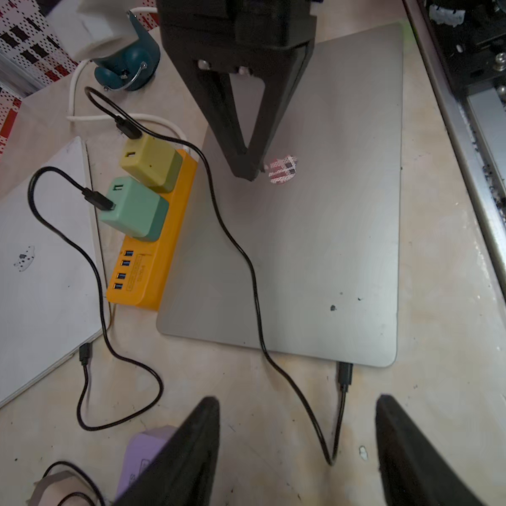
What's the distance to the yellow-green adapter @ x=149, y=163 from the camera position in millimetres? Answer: 260 millimetres
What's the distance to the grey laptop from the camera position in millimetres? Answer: 230 millimetres
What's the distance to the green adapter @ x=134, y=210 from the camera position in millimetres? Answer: 247 millimetres
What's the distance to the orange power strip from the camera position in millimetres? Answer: 265 millimetres
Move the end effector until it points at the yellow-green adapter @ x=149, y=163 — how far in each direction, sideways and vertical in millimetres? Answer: 132 millimetres to the left, then 36 millimetres up
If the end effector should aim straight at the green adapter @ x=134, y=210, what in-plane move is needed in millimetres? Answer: 139 millimetres to the left, then 5 millimetres up
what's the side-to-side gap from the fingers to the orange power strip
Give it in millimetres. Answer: 130 millimetres to the left
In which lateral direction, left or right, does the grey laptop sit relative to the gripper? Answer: right
